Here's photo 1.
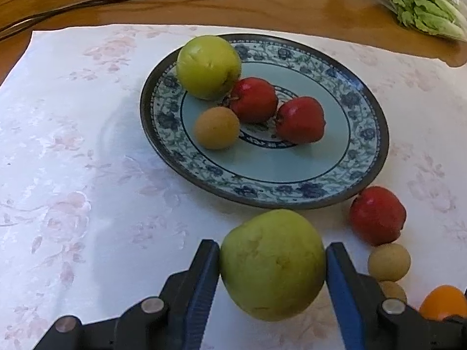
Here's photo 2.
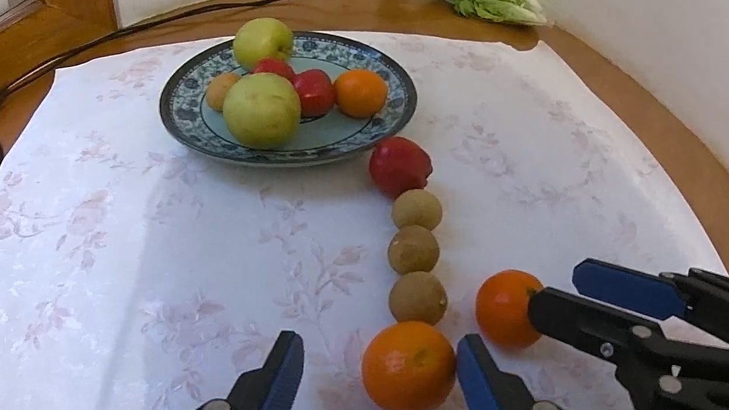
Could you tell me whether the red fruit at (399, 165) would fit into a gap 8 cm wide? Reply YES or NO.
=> YES
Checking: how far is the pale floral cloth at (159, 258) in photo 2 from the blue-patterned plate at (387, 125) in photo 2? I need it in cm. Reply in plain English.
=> About 15.3 cm apart.
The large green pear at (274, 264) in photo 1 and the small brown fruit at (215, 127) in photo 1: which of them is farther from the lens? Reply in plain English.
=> The small brown fruit, I'd say.
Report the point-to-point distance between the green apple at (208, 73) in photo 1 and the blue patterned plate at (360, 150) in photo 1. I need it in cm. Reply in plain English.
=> About 11.5 cm.
